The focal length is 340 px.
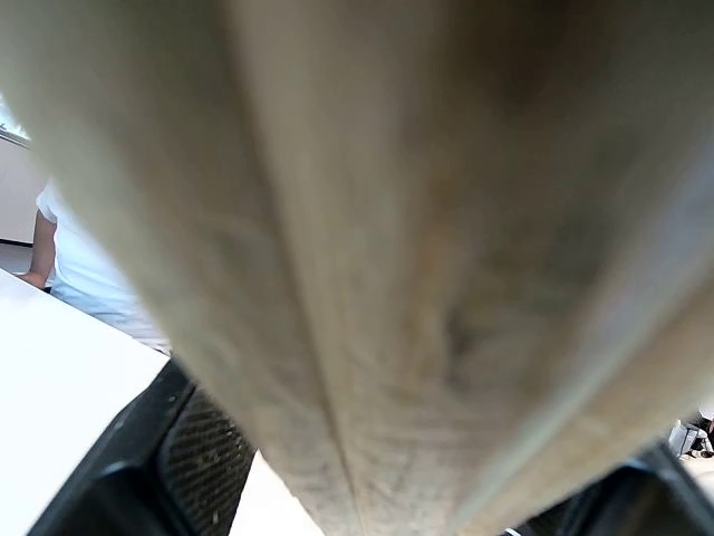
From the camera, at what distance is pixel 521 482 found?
0.06 meters

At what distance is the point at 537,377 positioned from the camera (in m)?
0.06

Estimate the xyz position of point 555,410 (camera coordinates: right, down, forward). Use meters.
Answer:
(0.029, 0.019, 0.053)

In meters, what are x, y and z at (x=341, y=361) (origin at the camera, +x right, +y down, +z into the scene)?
(-0.005, 0.013, 0.061)

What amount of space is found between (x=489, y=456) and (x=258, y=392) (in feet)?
0.13

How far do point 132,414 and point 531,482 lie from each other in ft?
0.22

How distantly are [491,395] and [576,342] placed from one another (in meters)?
0.02

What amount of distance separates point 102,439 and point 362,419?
1.63 inches

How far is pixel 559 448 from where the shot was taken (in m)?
0.05

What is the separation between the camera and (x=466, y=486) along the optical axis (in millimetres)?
59

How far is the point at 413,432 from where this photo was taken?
56 millimetres

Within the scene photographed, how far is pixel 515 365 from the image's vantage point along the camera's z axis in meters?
0.06

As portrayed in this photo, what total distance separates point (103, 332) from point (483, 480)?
91.4cm

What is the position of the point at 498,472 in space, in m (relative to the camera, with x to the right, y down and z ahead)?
(0.021, 0.030, 0.057)

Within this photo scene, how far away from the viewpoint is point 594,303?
0.07m

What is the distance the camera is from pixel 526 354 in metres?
0.06

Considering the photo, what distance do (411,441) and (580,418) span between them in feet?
0.09

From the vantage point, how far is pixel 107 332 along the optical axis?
0.75 metres
